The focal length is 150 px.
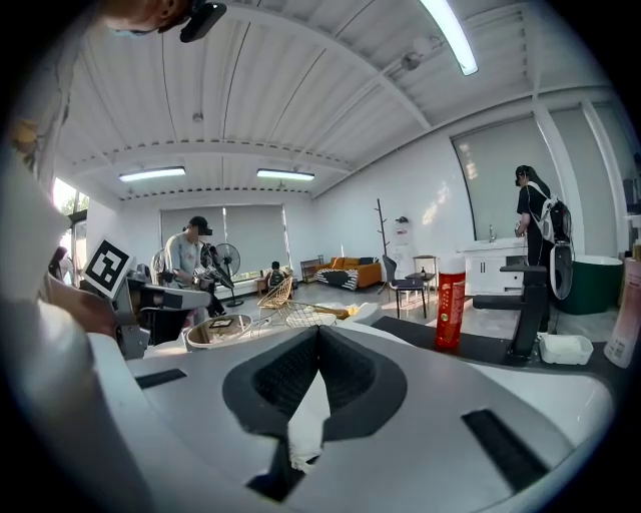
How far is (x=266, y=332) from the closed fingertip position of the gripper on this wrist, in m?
2.097

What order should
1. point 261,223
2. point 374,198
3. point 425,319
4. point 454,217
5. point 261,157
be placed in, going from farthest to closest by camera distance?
point 261,223
point 374,198
point 261,157
point 454,217
point 425,319

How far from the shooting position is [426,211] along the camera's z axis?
88.83 inches

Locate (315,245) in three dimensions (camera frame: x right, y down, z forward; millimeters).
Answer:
(-132, -248, 4865)

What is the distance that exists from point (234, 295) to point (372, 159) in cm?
455.8

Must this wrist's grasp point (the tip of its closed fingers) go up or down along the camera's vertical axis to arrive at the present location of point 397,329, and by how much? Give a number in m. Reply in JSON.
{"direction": "down", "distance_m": 0.174}

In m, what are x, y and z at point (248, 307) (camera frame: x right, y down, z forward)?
(-1.485, 1.117, 2.894)

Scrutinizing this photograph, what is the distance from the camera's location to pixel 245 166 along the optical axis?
8.960 ft

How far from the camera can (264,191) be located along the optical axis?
411.8 cm

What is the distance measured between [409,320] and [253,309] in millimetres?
2673

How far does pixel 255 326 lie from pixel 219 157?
9.750 feet

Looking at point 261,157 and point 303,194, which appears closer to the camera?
point 261,157

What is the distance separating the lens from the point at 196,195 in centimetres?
314.0

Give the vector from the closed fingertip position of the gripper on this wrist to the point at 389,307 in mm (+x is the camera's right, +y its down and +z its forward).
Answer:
(1039, 748, 1974)

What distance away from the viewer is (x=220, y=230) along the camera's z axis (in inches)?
141.09

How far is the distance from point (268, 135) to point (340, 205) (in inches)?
97.33

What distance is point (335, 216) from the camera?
4171 mm

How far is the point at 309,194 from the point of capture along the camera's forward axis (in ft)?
16.031

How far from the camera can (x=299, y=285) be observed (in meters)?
4.242

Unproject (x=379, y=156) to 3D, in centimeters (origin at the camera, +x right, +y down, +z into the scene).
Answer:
(119.6, -196.5, 265.1)

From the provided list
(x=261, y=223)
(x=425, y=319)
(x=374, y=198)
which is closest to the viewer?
(x=425, y=319)

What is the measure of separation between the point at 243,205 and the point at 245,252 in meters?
1.334

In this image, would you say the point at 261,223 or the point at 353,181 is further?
the point at 261,223

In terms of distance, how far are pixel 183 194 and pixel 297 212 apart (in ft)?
10.744

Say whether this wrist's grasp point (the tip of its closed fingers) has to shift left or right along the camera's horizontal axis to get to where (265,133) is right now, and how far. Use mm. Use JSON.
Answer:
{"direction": "left", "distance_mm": 842}

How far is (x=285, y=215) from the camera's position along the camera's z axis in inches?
175.31

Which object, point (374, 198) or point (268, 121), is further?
point (374, 198)
